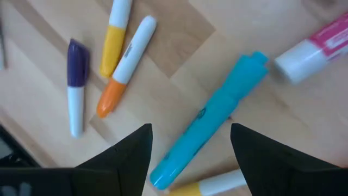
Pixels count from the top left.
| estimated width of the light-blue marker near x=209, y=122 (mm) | 16 |
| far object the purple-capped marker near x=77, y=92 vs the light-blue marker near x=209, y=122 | purple-capped marker |
